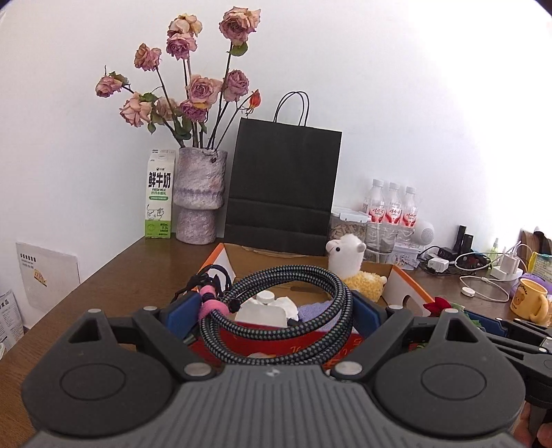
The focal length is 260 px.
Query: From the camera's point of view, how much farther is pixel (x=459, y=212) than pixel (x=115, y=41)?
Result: 20.9 cm
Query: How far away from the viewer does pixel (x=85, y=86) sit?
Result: 59.6 cm
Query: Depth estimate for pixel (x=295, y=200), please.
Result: 62.0 cm
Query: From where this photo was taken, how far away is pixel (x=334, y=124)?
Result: 68.6 cm
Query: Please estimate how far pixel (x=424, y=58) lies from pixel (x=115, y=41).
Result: 106.3 cm
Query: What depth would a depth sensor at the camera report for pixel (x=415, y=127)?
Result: 69.4 cm
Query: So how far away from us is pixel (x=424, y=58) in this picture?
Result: 63.1 cm
